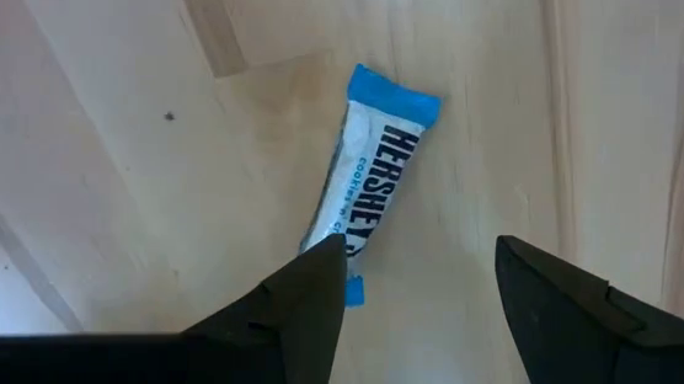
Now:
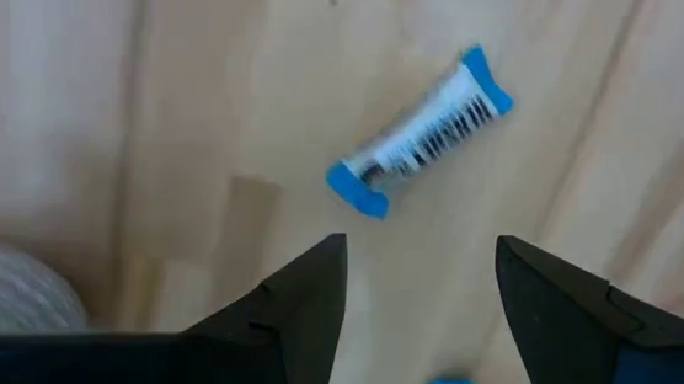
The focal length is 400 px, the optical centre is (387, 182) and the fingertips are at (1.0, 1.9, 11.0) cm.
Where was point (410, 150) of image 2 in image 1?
[345, 230]
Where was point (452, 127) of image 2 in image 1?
[375, 179]
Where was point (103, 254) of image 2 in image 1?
out of view
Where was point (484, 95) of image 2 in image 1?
[393, 119]
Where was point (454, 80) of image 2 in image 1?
[348, 124]
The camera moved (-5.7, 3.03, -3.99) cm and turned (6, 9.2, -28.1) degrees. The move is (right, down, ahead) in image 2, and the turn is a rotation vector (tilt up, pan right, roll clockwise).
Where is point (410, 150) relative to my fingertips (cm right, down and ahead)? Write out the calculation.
Match in image 1: (345, 230)
Lens distortion: small
Corrected for the turn = (345, 230) rotated by (-6, -9.2, 28.1) degrees = (250, 231)
Shift in x = 250 - 410 = -160 px
Pixels from centre = 250 - 387 = -137 px
Depth = (focal length * move right - pixels from centre * move ahead) / shift = (400 * (-5.7) - (-137) * (-3.99)) / (-160) = (-2280 - 546.63) / (-160) = -2826.63 / (-160) = 17.7 cm
Right of the camera = (x - centre x) * depth / focal length = (410 - 387) * 17.7 / 400 = 1.0 cm
Down from the camera = (y - centre y) * depth / focal length = (150 - 182) * 17.7 / 400 = -1.4 cm
From the fingertips = (right, down, depth) - fingertips = (1.0, -1.4, 17.7) - (1.0, 1.9, 11.0) = (0.0, -3.3, 6.7) cm
If I closed now, would that point be between the fingertips? no
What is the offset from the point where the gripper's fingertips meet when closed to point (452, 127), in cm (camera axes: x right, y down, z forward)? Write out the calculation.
Match in image 1: (375, 179)
Lens distortion: small
Corrected for the turn = (375, 179) rotated by (-6, -9.2, 28.1) degrees = (305, 199)
Shift in x = 305 - 452 = -147 px
Pixels from centre = 305 - 387 = -82 px
Depth = (focal length * move right - pixels from centre * move ahead) / shift = (400 * (-5.7) - (-82) * (-3.99)) / (-147) = (-2280 - 327.18) / (-147) = -2607.18 / (-147) = 17.7 cm
Right of the camera = (x - centre x) * depth / focal length = (452 - 387) * 17.7 / 400 = 2.9 cm
Down from the camera = (y - centre y) * depth / focal length = (127 - 182) * 17.7 / 400 = -2.4 cm
From the fingertips = (right, down, depth) - fingertips = (2.9, -2.4, 17.7) - (1.0, 1.9, 11.0) = (1.9, -4.3, 6.7) cm
If I closed now, would that point be between the fingertips? no
